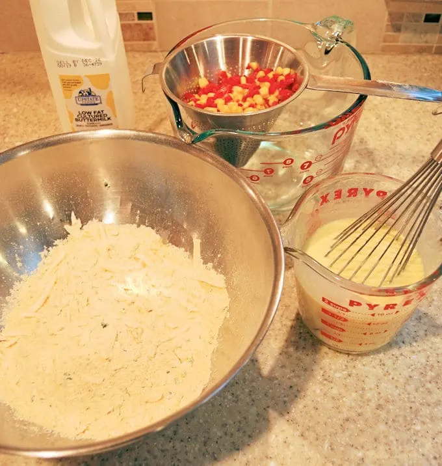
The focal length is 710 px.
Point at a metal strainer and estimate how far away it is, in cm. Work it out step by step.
Location: (236, 62)
Endpoints: (143, 78), (439, 91)
Size in the image = √((439 − 143)² + (91 − 78)²) = 296 px
Actual size ≈ 27.7 cm
Distance from the camera = focal length × actual size ÷ size in the image = 710 × 27.7 ÷ 296 = 66.4 cm
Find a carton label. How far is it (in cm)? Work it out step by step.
Location: (89, 101)
Endpoints: (72, 75), (107, 127)
Size in the image = √((107 − 72)² + (127 − 75)²) = 63 px
Actual size ≈ 6.2 cm
Distance from the camera = focal length × actual size ÷ size in the image = 710 × 6.2 ÷ 63 = 69.9 cm
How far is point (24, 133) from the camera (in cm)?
80.4
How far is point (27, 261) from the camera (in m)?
0.645
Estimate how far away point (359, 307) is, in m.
0.559
